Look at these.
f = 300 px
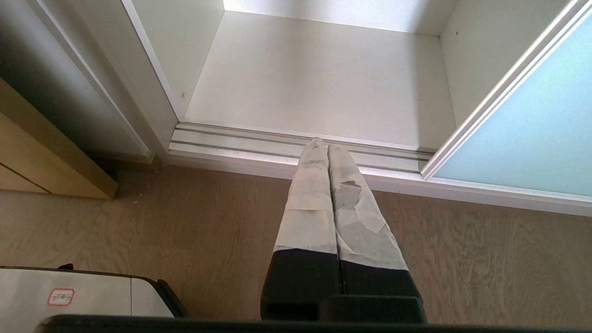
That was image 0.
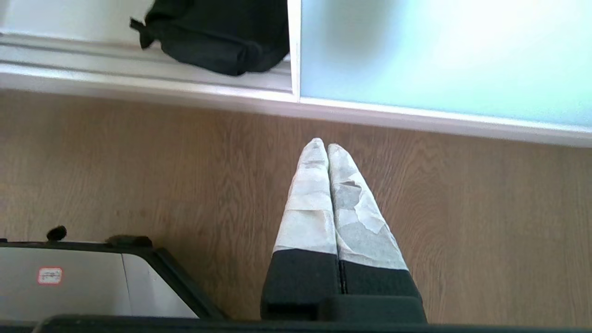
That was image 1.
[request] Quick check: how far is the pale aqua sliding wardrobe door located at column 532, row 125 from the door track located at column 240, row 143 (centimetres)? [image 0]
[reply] 61.7 cm
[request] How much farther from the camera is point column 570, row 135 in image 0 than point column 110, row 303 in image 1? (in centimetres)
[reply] 16.0 cm
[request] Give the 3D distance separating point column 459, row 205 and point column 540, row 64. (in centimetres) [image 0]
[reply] 45.9 cm
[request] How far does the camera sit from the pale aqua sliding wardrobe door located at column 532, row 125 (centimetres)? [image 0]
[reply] 52.8 cm
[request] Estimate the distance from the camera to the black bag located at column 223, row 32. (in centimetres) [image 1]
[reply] 50.3 cm
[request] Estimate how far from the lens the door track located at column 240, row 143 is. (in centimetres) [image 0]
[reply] 76.7 cm
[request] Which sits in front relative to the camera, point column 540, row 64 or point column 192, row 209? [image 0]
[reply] point column 540, row 64
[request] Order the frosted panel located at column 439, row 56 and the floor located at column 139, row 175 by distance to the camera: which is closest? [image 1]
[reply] the frosted panel
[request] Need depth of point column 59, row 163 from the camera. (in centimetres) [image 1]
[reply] 65.5 cm
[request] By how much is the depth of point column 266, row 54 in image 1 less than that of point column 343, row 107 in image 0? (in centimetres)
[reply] 30.9 cm
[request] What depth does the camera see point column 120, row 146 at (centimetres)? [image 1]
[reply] 66.1 cm
